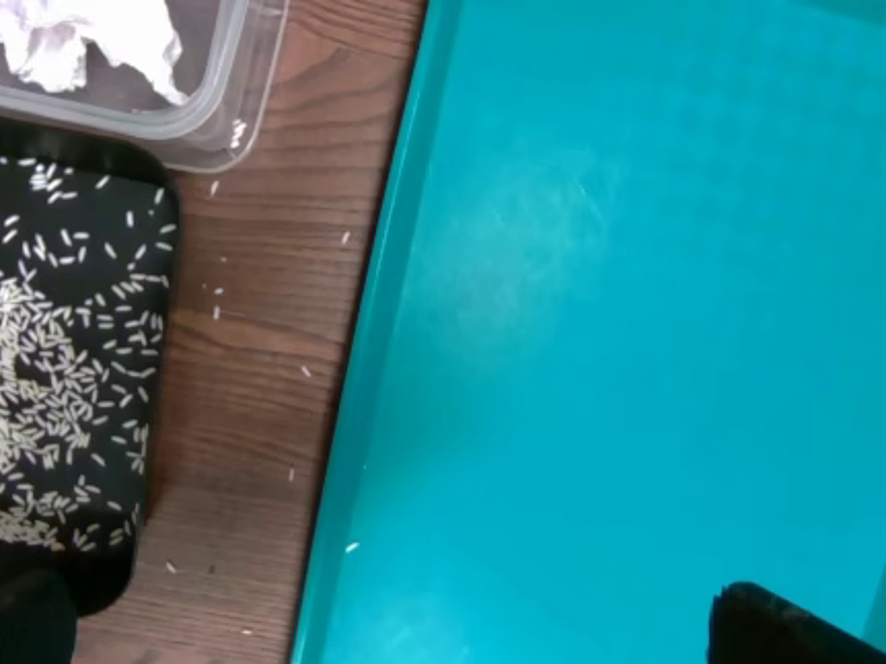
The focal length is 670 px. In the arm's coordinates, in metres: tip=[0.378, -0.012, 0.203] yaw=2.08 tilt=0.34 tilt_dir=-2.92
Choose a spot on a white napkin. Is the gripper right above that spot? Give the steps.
White napkin: pixel (48, 62)
Going straight down, the gripper lands at: (346, 390)
Gap right in the image ≈ -0.112 m
Gap up in the image ≈ 0.126 m
Image right, in the arm's axes = (cos(yaw), sin(yaw)) = (cos(2.08), sin(2.08)) = (-0.487, 0.873)
Image up, in the arm's axes = (-sin(yaw), cos(yaw)) = (-0.873, -0.487)
Move = gap right · image right + gap up · image up = -0.112 · (-0.487, 0.873) + 0.126 · (-0.873, -0.487) = (-0.055, -0.159) m
New position = tip + move = (0.378, -0.012) + (-0.055, -0.159) = (0.323, -0.171) m
Distance to move = √((-0.055)² + (-0.159)²) = 0.168 m
Lined up (within 0.02 m)? 0.168 ≥ 0.02, so no
